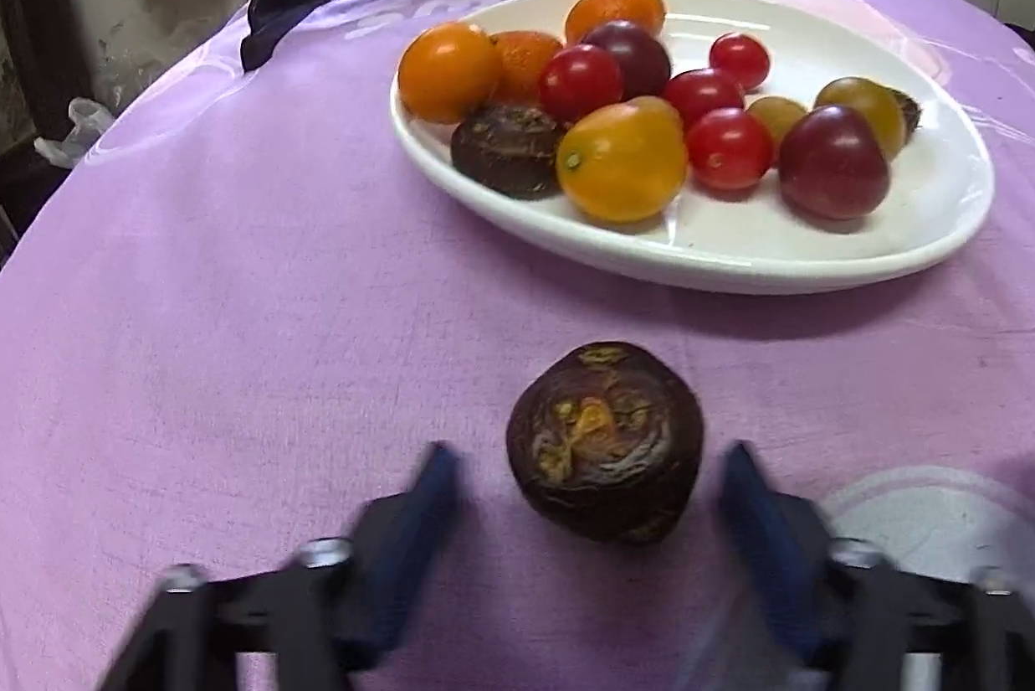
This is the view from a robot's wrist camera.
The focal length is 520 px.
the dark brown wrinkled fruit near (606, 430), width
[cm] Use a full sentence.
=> To grasp the dark brown wrinkled fruit near (606, 430), the gripper must open about 4 centimetres.
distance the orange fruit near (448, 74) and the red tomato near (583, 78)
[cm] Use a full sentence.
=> The actual distance between the orange fruit near (448, 74) and the red tomato near (583, 78) is close to 5 centimetres.
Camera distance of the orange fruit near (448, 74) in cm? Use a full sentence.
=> The camera is separated from the orange fruit near (448, 74) by 16 centimetres.
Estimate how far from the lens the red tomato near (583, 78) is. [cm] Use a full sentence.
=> In this image, the depth of the red tomato near (583, 78) is roughly 16 centimetres.
